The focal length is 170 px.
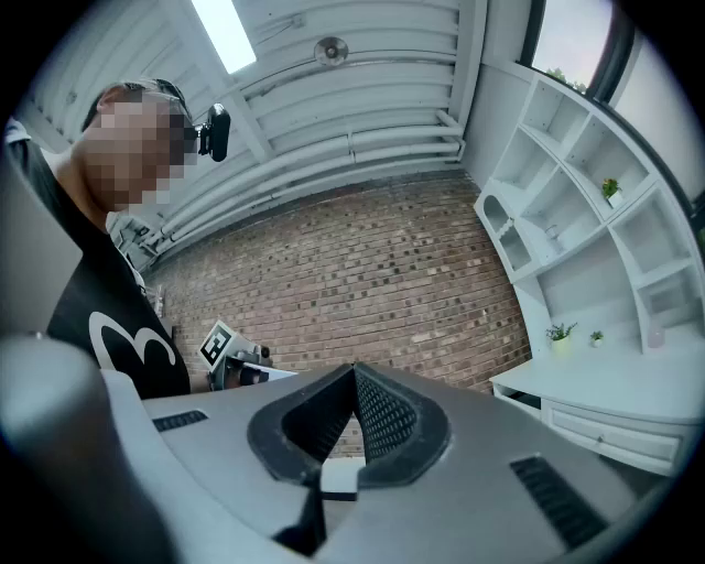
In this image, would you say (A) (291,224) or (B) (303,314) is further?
(A) (291,224)

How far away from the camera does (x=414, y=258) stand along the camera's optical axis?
1.135 metres

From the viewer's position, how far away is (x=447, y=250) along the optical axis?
1119 mm

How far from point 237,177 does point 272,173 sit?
1.030 ft

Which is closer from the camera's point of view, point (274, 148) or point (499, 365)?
point (499, 365)

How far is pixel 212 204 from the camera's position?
4.358ft

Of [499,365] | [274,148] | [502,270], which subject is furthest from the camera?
[274,148]

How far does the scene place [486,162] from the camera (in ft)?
3.479

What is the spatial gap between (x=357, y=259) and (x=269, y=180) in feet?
3.467

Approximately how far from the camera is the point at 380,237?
122.6 centimetres

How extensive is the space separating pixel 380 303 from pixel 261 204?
1528mm

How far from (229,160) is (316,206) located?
1006 millimetres

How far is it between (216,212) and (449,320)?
7.277ft

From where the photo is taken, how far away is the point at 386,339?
0.992 meters

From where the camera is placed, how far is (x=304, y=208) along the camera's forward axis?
4.725 feet

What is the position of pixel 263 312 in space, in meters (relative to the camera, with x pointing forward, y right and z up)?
(1.162, -0.681, -0.233)

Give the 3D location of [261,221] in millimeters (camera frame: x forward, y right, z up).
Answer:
(1479, -913, 590)

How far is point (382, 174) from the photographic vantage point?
143.9cm

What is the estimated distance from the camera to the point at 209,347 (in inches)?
8.31

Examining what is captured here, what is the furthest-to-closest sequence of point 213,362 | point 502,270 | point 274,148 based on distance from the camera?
point 274,148
point 502,270
point 213,362

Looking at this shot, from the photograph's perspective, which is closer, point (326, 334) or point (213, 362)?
point (213, 362)

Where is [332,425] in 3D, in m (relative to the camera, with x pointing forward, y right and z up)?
(0.080, -0.013, -0.085)

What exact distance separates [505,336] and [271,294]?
1.701 metres
